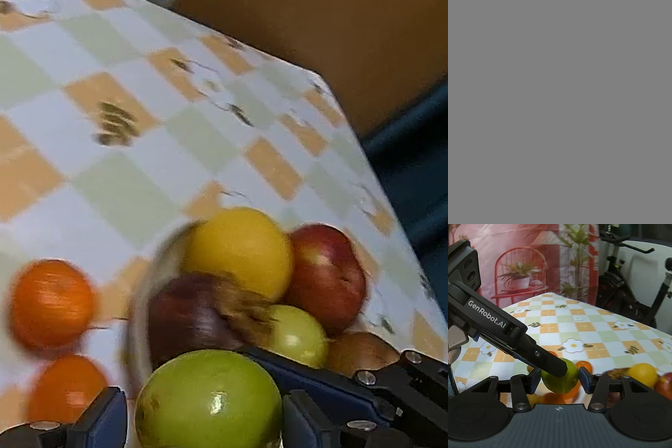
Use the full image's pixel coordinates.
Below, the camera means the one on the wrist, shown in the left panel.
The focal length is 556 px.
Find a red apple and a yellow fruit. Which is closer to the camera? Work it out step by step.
Red apple: at (327, 273), depth: about 29.8 cm
Yellow fruit: at (240, 251), depth: about 26.7 cm
Compare the depths: 26.7 < 29.8
Closer: yellow fruit
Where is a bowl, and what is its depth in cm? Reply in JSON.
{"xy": [140, 314], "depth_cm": 23.8}
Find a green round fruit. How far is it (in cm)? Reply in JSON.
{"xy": [211, 410], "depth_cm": 14.3}
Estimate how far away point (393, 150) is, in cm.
72.8
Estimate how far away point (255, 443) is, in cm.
14.4
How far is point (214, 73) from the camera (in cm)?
46.6
